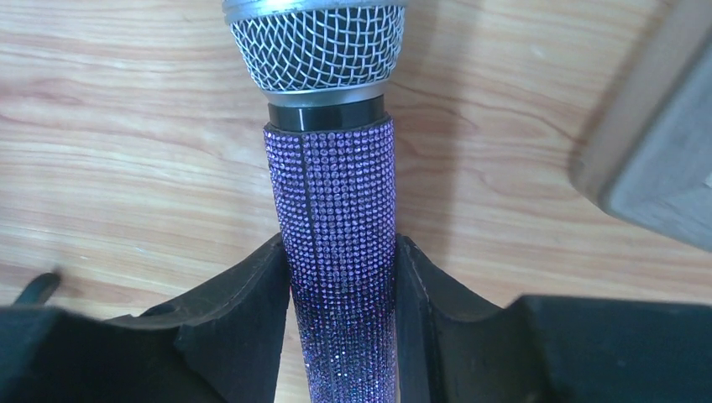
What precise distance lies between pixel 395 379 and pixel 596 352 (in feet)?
0.43

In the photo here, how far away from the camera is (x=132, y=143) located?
0.501 feet

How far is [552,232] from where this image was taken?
0.14 metres

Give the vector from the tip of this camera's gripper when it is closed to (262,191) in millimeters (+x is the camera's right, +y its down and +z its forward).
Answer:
(-32, -21, 4)

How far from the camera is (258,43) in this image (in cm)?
9.3

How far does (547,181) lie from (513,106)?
0.107 feet

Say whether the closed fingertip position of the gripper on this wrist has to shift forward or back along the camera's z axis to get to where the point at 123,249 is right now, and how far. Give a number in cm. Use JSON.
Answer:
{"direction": "forward", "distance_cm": 2.5}

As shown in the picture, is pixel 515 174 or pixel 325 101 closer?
pixel 325 101

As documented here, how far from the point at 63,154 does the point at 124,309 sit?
8.4cm

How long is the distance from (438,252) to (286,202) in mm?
73

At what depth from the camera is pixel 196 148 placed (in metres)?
0.15

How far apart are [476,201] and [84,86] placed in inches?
6.52

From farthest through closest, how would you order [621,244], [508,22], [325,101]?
[621,244] > [508,22] > [325,101]

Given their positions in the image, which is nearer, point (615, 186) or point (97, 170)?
point (615, 186)

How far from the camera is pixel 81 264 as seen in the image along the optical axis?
18.2 centimetres

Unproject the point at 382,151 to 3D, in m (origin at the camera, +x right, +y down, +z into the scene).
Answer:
(0.009, -0.014, 0.108)

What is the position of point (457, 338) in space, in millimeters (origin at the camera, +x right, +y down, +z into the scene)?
(13, 18, 46)

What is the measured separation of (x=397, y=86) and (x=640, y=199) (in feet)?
0.28

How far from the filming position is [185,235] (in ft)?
0.55

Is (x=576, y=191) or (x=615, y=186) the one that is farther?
(x=576, y=191)

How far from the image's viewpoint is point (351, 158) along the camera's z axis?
10.3 centimetres

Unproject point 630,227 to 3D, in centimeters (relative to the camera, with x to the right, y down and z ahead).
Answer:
(10.8, 1.1, 13.9)

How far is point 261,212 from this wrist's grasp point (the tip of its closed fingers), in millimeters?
37

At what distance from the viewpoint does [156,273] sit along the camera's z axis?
17.7 centimetres

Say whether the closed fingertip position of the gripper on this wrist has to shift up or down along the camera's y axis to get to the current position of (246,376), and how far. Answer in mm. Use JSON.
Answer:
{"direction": "down", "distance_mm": 24}

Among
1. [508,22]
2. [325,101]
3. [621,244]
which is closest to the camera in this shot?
[325,101]

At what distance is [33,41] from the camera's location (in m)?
0.14
